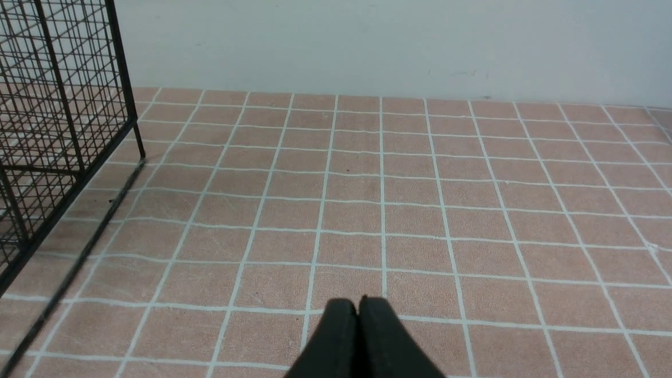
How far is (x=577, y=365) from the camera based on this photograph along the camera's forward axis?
0.990ft

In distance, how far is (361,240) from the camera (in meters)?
0.39

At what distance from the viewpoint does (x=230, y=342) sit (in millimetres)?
308

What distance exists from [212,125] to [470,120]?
0.889 feet

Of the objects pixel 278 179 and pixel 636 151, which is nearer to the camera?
pixel 278 179

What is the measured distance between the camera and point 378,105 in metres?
0.58

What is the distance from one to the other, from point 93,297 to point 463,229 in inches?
10.50

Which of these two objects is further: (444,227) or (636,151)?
(636,151)

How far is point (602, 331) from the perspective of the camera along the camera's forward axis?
323mm

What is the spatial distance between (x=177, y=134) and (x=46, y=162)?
0.12 metres

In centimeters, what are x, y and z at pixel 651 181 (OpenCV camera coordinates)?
(28.4, -0.6, 46.8)

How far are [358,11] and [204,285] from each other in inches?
13.27

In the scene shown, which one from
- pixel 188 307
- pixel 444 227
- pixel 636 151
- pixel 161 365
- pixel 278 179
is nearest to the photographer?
pixel 161 365

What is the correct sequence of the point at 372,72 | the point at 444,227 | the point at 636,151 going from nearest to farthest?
1. the point at 444,227
2. the point at 636,151
3. the point at 372,72

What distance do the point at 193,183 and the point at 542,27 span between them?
388 mm

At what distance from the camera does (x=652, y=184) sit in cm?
46.4

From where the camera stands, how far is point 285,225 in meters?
0.40

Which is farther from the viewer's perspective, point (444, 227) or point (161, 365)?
point (444, 227)

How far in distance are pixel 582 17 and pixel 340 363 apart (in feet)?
1.84

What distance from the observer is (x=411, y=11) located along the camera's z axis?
54.2cm

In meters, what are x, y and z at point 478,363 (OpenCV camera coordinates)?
(0.083, 0.102, 0.300)

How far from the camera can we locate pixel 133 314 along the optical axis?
0.32 m

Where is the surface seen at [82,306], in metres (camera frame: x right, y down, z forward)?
(-0.159, 0.074, 0.328)
